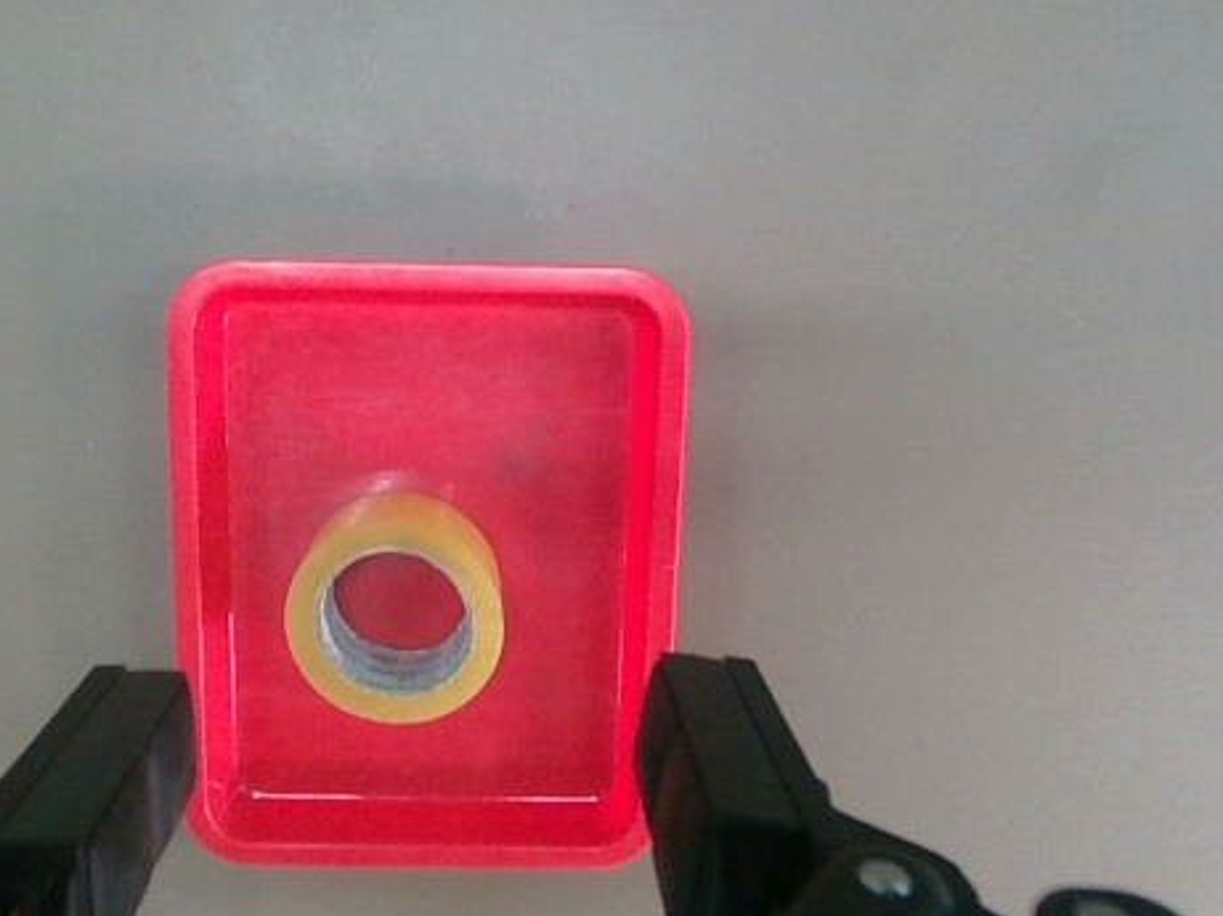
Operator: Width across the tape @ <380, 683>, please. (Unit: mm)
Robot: About 112 millimetres, judging by the image.
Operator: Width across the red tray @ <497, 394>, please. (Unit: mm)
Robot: About 264 millimetres, judging by the image.
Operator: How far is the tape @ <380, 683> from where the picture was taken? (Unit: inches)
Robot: The tape @ <380, 683> sits about 21.4 inches away.
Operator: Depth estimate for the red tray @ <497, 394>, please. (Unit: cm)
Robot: Roughly 55.6 centimetres.
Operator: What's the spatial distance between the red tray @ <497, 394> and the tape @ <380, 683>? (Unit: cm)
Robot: approx 16.5 centimetres
